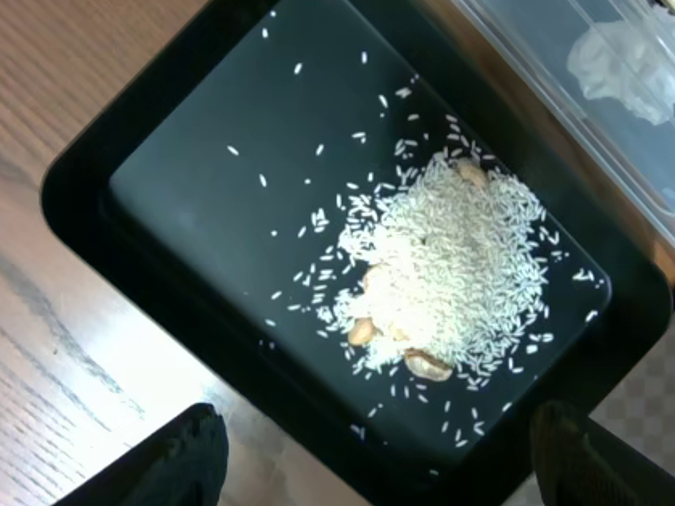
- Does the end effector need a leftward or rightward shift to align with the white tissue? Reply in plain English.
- Right, I think.
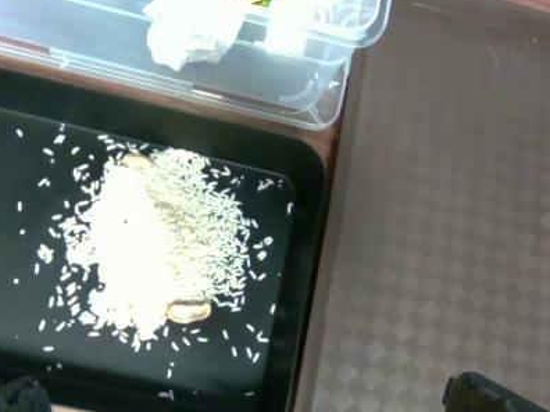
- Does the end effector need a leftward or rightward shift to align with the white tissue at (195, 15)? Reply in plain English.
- Left, I think.
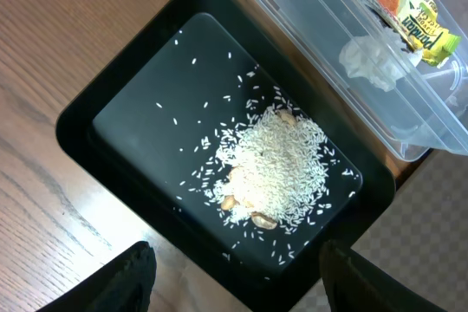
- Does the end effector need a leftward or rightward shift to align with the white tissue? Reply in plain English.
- Right, I think.
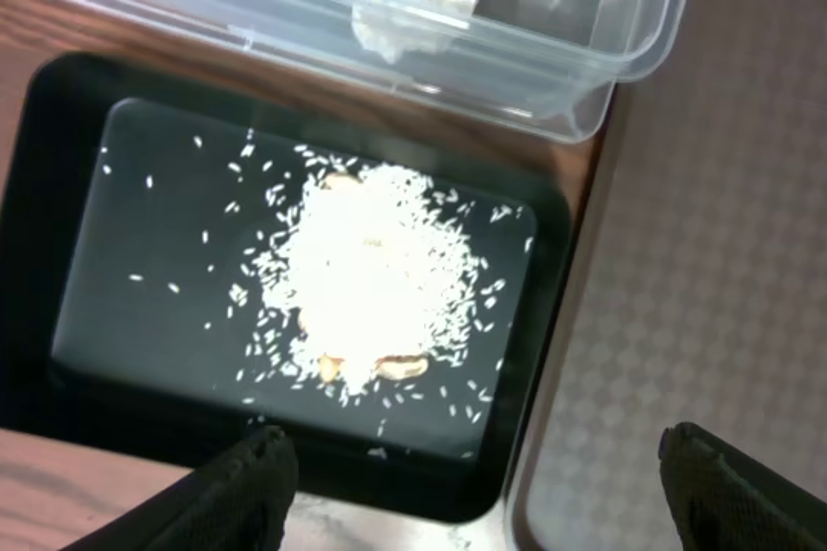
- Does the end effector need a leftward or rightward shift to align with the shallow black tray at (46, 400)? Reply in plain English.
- Left, I think.
